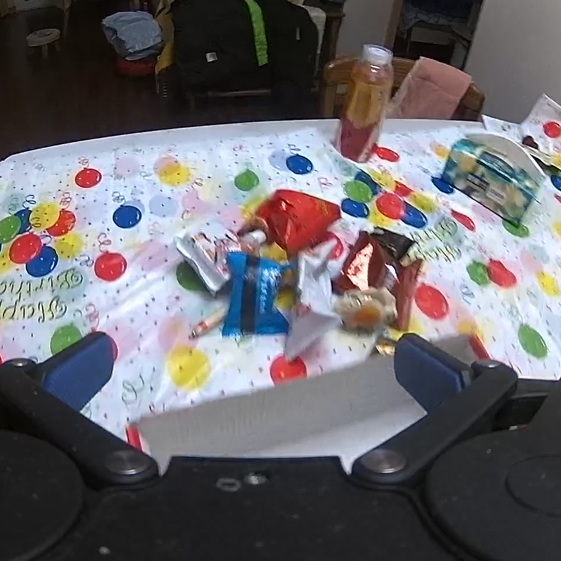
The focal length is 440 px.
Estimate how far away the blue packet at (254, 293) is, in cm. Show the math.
Actual span ~ 8.2 cm
Endpoints: (254, 255), (254, 335)
Span in pixels = 335 - 255 = 80 px
Depth = focal length * actual span / span in pixels = 440 * 8.2 / 80 = 45.1 cm
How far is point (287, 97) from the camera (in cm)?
212.7
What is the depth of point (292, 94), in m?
2.112
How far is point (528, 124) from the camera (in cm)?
83.2
